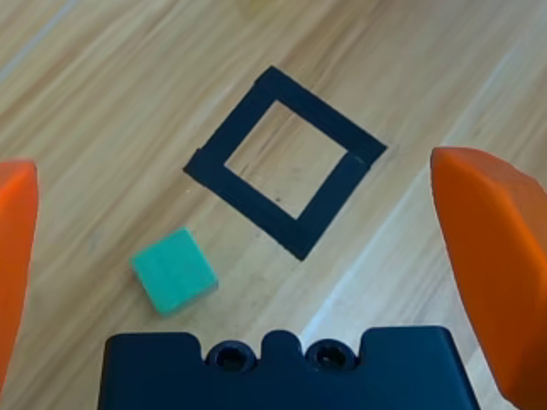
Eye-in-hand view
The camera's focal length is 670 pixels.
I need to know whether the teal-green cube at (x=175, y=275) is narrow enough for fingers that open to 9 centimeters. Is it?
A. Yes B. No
A
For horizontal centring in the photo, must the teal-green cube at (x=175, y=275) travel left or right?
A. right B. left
A
